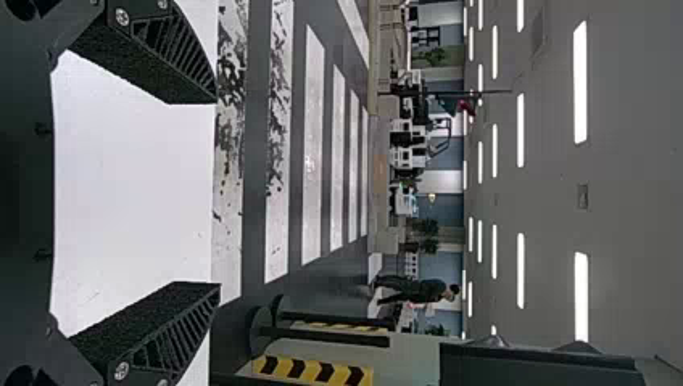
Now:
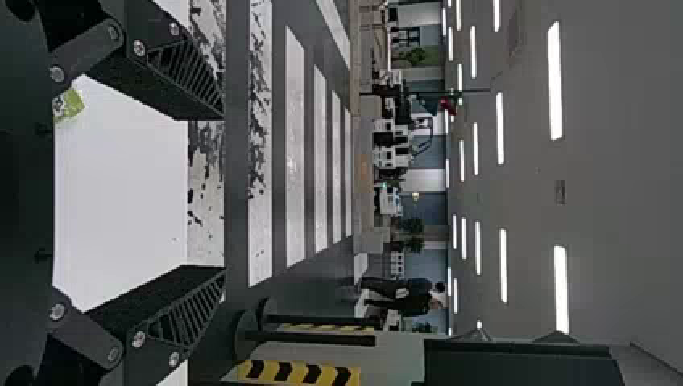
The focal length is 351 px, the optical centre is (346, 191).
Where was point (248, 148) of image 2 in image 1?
[267, 146]
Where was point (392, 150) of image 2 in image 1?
[409, 150]
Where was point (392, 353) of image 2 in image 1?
[406, 354]
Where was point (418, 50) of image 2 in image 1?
[437, 50]
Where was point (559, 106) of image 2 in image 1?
[584, 109]
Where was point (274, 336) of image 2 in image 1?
[288, 334]
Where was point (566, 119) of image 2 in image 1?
[591, 123]
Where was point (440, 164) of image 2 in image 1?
[457, 166]
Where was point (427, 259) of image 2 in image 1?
[442, 261]
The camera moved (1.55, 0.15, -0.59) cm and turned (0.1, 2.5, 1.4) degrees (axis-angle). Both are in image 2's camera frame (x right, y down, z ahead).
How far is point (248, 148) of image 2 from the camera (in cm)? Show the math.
In image 1: (267, 146)
Lens distortion: small
With the camera's turn undone = (267, 146) rotated by (-0.1, -2.5, -1.4) degrees = (250, 148)
Disparity in x = 250 - 248 = 2 px, too small to triangulate
Estimated depth: about 245.7 cm
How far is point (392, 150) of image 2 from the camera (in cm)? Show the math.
In image 1: (409, 150)
Lens distortion: small
With the camera's turn undone = (409, 150) rotated by (-0.1, -2.5, -1.4) degrees = (392, 150)
Disparity in x = 392 - 392 = 0 px, too small to triangulate
Estimated depth: about 903.1 cm
